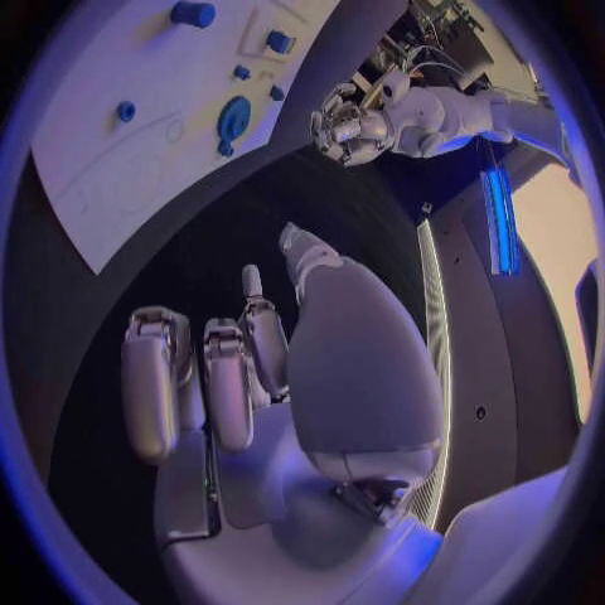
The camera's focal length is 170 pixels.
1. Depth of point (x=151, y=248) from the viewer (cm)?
21.4 cm
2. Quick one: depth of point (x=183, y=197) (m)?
0.222 m
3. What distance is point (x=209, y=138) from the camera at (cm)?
17.9 cm
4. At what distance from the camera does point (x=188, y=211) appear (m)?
0.258 m
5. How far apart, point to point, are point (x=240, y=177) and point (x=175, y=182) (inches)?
8.1 in
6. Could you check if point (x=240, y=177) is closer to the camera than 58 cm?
yes
